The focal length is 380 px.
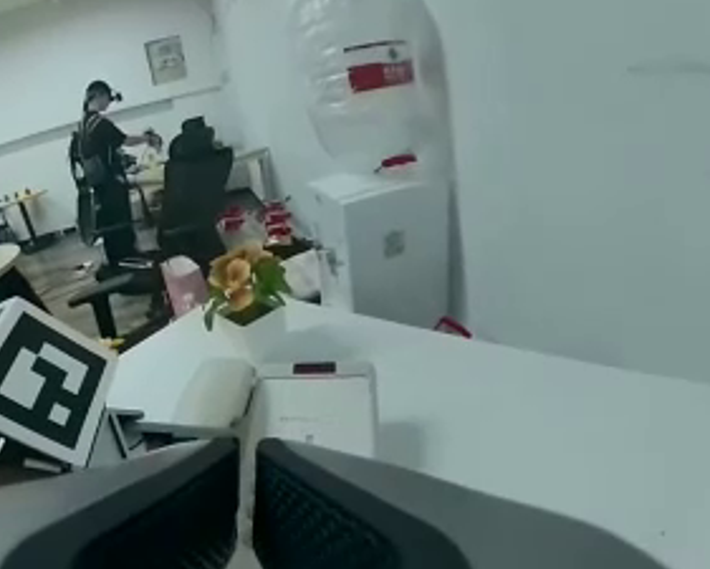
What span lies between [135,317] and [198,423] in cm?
224.3

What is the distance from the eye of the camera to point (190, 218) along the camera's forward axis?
6.050 feet

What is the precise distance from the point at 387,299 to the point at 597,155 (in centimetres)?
55.9

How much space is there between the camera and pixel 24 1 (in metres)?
2.62

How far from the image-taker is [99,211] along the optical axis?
91.54 inches

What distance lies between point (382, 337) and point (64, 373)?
402 mm

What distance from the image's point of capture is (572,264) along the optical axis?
2.206 ft

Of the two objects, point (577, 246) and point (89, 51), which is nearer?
point (577, 246)

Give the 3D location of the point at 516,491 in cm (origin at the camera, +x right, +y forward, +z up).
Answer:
(13.9, 30.4, -16.9)

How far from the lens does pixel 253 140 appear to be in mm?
3410

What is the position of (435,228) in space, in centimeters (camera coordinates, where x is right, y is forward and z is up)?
(20.0, 95.5, 13.4)

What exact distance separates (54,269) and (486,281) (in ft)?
12.84

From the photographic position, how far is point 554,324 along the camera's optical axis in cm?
75.1

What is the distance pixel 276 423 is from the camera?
0.31m

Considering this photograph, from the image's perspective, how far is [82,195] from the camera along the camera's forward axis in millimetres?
2377

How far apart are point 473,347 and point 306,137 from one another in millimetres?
1680

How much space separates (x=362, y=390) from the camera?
0.33 m

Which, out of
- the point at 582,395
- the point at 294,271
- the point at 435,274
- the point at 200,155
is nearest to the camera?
the point at 582,395

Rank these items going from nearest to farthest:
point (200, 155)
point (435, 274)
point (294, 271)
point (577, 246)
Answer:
1. point (577, 246)
2. point (435, 274)
3. point (294, 271)
4. point (200, 155)

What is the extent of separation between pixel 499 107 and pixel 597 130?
8.67 inches

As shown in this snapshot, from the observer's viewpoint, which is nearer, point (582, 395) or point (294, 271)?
point (582, 395)

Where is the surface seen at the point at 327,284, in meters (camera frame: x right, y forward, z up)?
(-0.079, 1.111, 0.000)

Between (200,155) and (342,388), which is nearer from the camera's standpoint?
(342,388)
